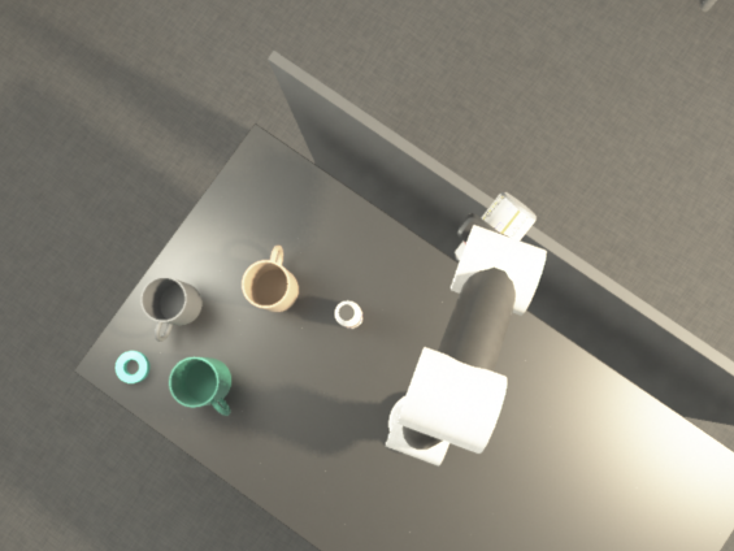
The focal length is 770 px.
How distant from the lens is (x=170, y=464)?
7.217 ft

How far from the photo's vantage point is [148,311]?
1.427 metres

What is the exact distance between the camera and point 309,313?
1495mm

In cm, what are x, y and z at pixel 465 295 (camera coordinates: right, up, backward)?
(11.6, -2.4, -89.2)

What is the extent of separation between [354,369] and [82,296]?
113.8 cm

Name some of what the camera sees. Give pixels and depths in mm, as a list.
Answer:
- bottle (348, 315): 1383 mm
- mug (200, 384): 1486 mm

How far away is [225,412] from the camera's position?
1.408 meters

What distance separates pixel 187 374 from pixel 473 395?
84.6cm

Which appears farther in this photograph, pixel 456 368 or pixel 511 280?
pixel 511 280

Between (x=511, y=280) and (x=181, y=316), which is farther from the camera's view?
(x=181, y=316)

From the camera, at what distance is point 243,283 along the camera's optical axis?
1399 millimetres

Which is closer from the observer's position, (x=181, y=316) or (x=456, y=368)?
(x=456, y=368)

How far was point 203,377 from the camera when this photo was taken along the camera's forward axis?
1.488 metres

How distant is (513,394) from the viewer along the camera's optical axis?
145.6cm

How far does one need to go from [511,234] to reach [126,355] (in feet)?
2.607

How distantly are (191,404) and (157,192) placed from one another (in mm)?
1058

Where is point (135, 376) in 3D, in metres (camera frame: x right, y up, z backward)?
(-0.442, -0.193, -1.480)

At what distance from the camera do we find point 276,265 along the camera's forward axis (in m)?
1.439
